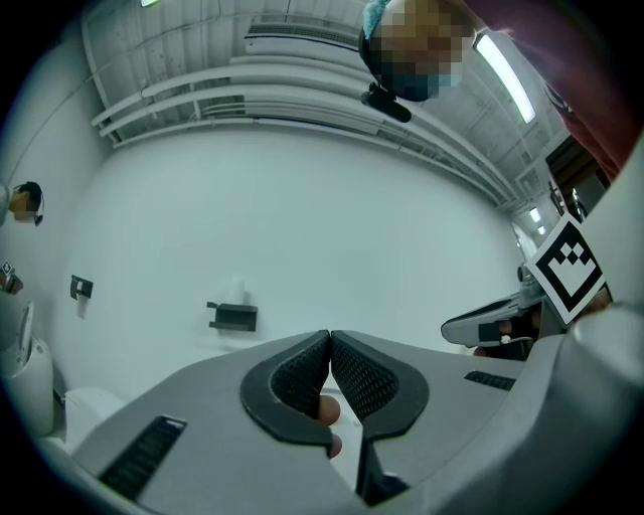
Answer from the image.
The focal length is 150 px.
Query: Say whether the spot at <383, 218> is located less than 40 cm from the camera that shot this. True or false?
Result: False
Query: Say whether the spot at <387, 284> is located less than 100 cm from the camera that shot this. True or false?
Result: True
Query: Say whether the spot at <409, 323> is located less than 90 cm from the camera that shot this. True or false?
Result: True
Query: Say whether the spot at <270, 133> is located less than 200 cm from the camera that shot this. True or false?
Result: True
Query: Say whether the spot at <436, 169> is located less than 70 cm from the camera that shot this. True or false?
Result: False
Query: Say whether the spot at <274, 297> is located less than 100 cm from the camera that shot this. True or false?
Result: True
